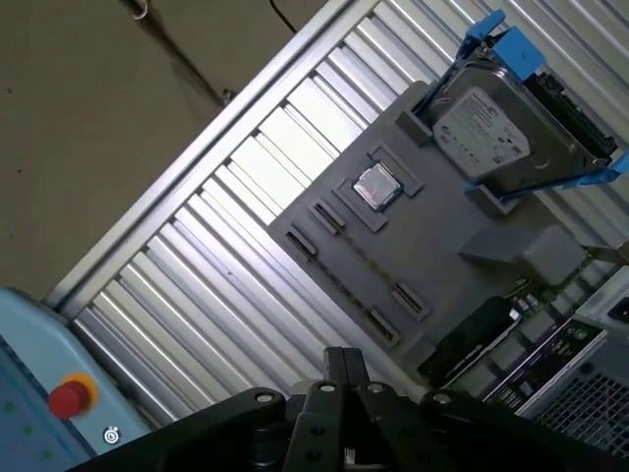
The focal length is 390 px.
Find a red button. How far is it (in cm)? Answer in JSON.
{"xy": [69, 400], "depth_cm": 32.7}
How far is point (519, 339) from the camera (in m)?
0.376
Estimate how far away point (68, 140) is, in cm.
119.3
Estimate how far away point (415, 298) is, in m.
0.349
